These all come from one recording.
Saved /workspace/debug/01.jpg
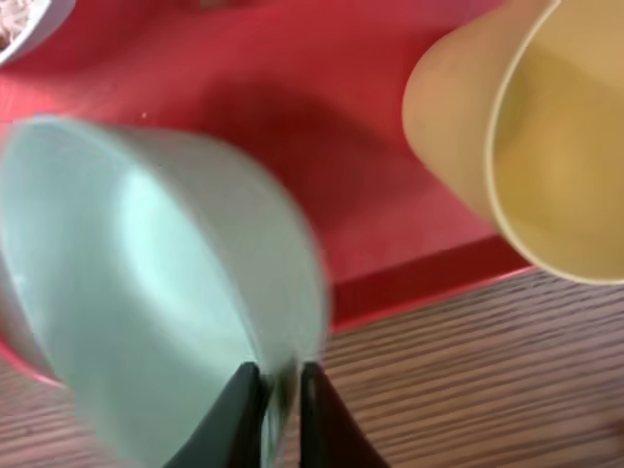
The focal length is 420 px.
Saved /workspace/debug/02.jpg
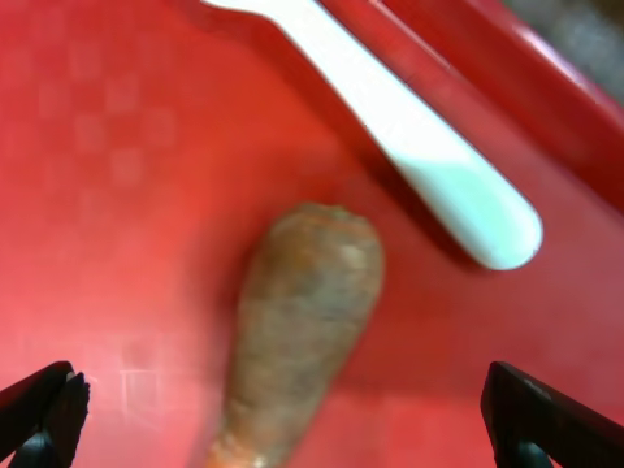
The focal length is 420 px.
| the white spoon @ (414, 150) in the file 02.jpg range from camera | 0.124 meters |
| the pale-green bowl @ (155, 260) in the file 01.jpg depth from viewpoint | 0.150 meters |
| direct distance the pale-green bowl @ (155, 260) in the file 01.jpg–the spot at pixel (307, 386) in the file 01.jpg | 0.093 meters |
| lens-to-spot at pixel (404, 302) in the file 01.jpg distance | 0.186 meters |
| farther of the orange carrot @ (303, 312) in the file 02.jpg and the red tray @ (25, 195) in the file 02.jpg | The red tray |
